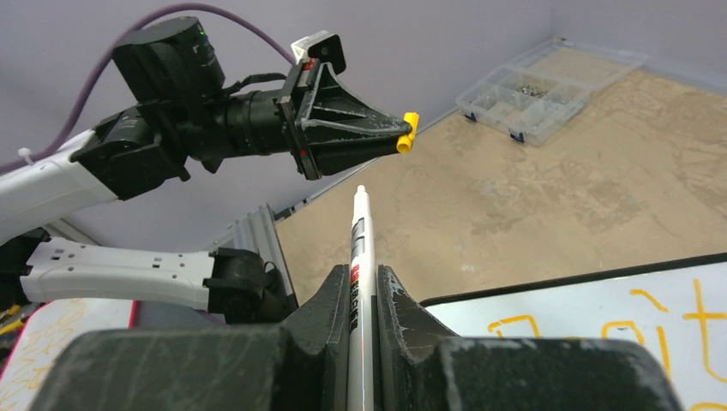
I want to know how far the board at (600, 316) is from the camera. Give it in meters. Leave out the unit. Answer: 0.257
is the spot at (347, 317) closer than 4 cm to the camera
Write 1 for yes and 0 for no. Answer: 0
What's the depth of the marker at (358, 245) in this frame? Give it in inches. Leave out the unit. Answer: 5.7
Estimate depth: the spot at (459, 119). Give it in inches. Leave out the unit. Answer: 29.3
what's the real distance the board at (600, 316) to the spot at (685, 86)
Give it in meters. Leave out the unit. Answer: 0.531
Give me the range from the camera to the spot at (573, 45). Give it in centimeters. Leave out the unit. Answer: 75.7
